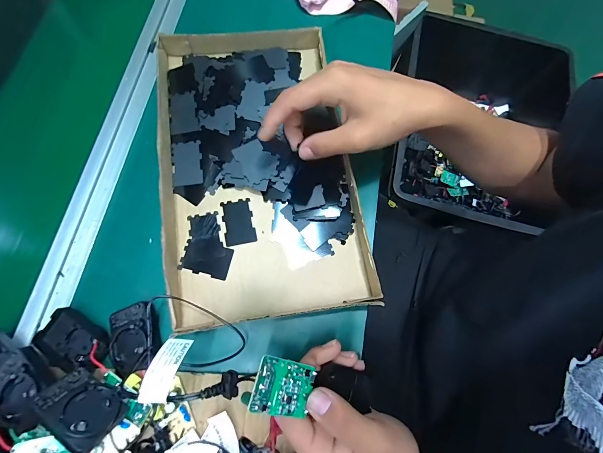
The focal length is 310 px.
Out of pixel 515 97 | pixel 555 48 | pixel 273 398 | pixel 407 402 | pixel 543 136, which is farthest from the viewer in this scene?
pixel 515 97

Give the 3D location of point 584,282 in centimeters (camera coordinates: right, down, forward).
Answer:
(22.9, 4.6, 24.8)

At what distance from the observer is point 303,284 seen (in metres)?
0.326

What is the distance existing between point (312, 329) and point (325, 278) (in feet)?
0.176

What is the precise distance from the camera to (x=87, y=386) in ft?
0.820

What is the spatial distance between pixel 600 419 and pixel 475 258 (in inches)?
7.94

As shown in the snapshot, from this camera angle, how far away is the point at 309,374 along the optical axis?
22.8 centimetres

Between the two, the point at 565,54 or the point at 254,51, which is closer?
the point at 254,51

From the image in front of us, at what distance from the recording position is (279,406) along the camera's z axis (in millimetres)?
208

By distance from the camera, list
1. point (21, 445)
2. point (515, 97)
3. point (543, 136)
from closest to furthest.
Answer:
point (21, 445)
point (543, 136)
point (515, 97)

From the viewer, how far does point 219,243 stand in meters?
0.332

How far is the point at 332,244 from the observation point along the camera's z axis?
342 millimetres

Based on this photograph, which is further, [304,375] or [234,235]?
[234,235]

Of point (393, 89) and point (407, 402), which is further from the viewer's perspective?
point (407, 402)

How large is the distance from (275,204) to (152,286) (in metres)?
0.159

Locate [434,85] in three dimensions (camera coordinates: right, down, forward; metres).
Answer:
(0.126, -0.134, 0.292)

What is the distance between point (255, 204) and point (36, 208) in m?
1.127

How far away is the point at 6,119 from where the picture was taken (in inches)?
35.67

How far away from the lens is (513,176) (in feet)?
1.181

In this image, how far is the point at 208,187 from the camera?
0.347m

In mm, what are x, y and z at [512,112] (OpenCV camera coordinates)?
(678, -367, 987)

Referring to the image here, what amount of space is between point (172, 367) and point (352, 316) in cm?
18.8

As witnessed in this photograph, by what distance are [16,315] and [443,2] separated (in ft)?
6.465
